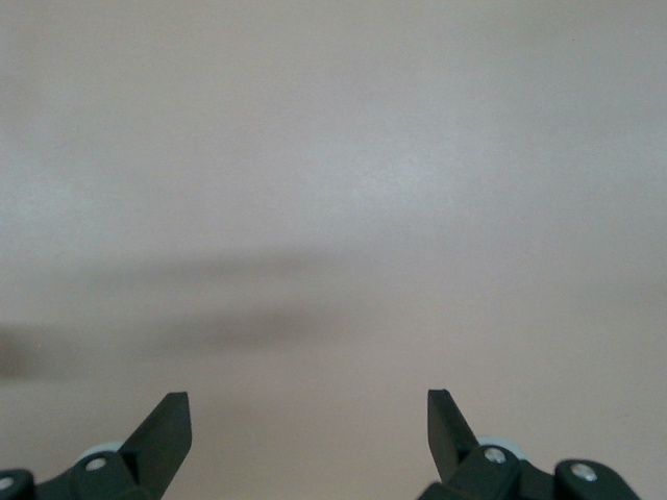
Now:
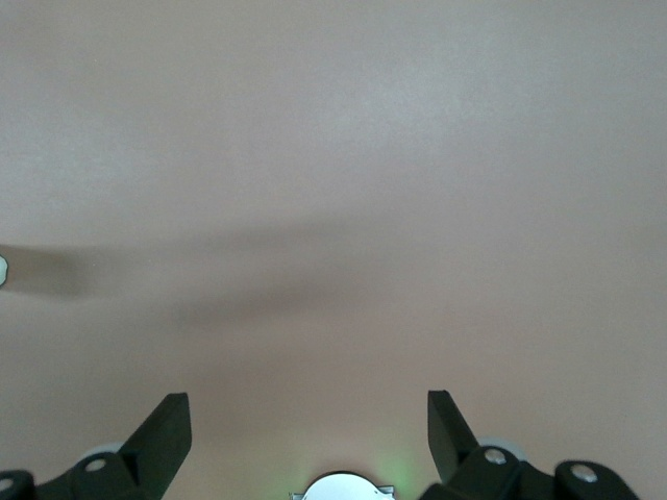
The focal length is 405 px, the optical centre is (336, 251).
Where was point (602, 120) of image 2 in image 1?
[596, 233]
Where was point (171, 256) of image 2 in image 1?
[131, 344]
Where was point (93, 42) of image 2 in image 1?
[75, 111]
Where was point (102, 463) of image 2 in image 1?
on the gripper
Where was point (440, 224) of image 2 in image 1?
[429, 328]
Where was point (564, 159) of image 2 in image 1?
[558, 269]
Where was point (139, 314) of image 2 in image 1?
[85, 406]
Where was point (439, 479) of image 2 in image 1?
on the gripper
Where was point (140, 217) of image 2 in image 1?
[101, 297]
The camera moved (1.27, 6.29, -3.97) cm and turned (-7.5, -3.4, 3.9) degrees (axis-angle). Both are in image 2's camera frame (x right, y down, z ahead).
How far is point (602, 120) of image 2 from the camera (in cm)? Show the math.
In image 1: (596, 233)
Lens distortion: small
Without the rotation = (596, 233) rotated by (7.5, 3.4, -3.9) degrees = (633, 158)
Parallax in y = 158 - 120 = 38 px
Pixels from centre = 158 - 251 = -93 px
Depth = (focal length × move down - pixels from centre × move ahead) / parallax = (405 × 6.29 - (-93) × (-3.97)) / 38 = (2547.45 - 369.21) / 38 = 2178.24 / 38 = 57.3 cm
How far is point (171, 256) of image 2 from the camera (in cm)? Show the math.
In image 1: (131, 344)
Lens distortion: small
Without the rotation = (131, 344) rotated by (7.5, 3.4, -3.9) degrees = (169, 300)
Parallax in y = 300 - 256 = 44 px
Pixels from centre = 300 - 251 = 49 px
Depth = (focal length × move down - pixels from centre × move ahead) / parallax = (405 × 6.29 - 49 × (-3.97)) / 44 = (2547.45 - (-194.53)) / 44 = 2741.98 / 44 = 62.3 cm
